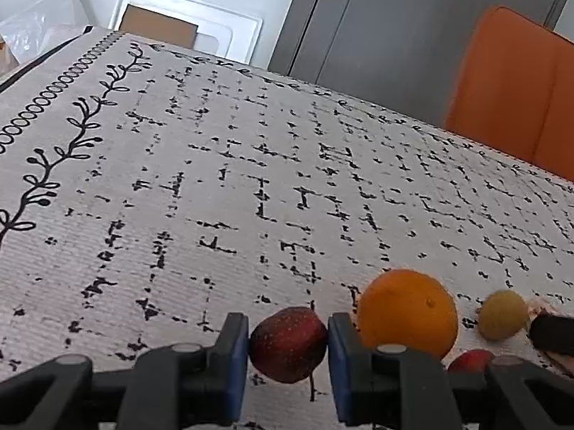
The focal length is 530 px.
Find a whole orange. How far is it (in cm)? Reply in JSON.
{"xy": [403, 308], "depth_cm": 19.7}
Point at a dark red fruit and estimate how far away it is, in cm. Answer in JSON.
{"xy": [289, 342], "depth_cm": 13.3}
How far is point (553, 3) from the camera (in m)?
1.61
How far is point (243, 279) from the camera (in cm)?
22.0
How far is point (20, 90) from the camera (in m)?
0.29
